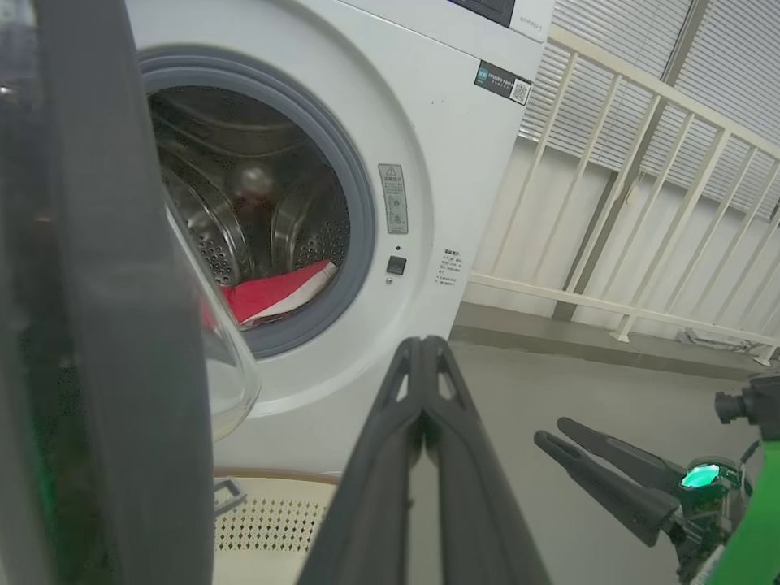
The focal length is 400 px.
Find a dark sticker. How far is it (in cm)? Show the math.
Position in the image: (502, 81)
Edge pixels: (477, 72), (528, 94)
Span in the image = √((528 - 477)² + (94 - 72)²) = 56 px
Real span ≈ 6.2 cm
Depth = focal length × real span / span in the image = 400 × 6.2 / 56 = 44.3 cm
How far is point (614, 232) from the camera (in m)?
1.630
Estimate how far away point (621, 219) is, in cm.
161.3
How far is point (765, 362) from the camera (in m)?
2.049
